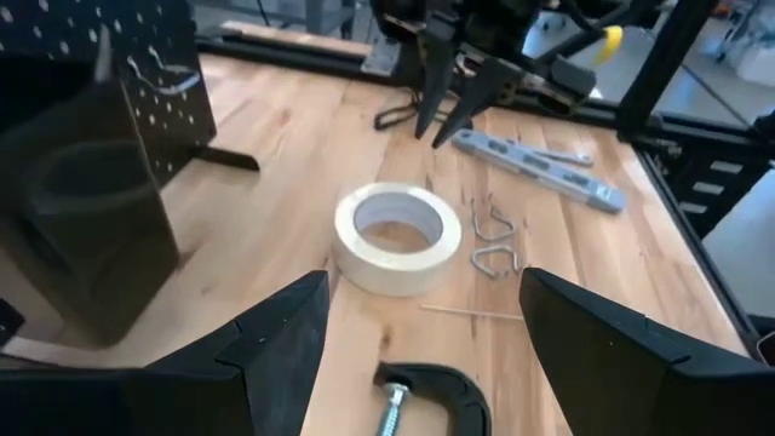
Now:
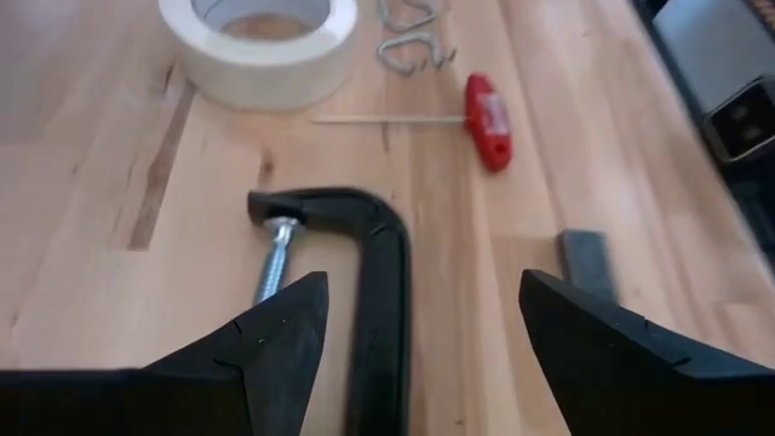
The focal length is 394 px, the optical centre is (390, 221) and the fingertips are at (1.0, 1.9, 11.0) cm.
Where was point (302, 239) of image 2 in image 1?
[409, 403]
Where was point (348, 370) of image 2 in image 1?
out of view
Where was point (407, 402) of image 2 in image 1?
out of view
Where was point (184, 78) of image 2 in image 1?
[334, 263]
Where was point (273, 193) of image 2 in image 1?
[392, 363]
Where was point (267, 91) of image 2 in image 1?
[392, 284]
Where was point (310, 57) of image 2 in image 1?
[426, 267]
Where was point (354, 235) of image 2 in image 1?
[447, 406]
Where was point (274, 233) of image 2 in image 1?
[390, 394]
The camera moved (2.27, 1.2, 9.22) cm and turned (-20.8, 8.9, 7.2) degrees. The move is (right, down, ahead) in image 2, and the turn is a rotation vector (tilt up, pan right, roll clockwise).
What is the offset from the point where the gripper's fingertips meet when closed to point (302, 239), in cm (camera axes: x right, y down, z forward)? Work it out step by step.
In image 1: (409, 403)
Lens distortion: small
Corrected for the turn = (409, 403) rotated by (20.8, -8.9, -7.2) degrees = (360, 249)
Disparity in x = 360 − 302 = 58 px
Pixels from centre = 360 − 390 = -30 px
Depth = (focal length × move right − pixels from centre × move ahead) / disparity = (394 × 2.27 − (-30) × 9.22) / 58 = (894.38 − (-276.6)) / 58 = 1170.98 / 58 = 20.2 cm
Right of the camera = (x − centre x) × depth / focal length = (302 − 390) × 20.2 / 394 = -4.5 cm
Down from the camera = (y − centre y) × depth / focal length = (239 − 221) × 20.2 / 394 = 0.9 cm
Offset = (right, down, depth) − fingertips = (-4.5, 0.9, 20.2) − (1.0, 1.9, 11.0) = (-5.5, -1.0, 9.2) cm
Is that point where the fingertips would close? no
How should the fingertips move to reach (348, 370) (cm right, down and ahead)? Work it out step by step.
In image 1: out of view, so can't triangulate
Depth by eye ≈ 17.8 cm
Right of the camera = (x − centre x) × depth / focal length = (348 − 390) × 17.8 / 394 = -1.9 cm
Down from the camera = (y − centre y) × depth / focal length = (370 − 221) × 17.8 / 394 = 6.7 cm
Offset = (right, down, depth) − fingertips = (-1.9, 6.7, 17.8) − (1.0, 1.9, 11.0) = (-2.9, 4.8, 6.8) cm
Is that point where the fingertips would close? no
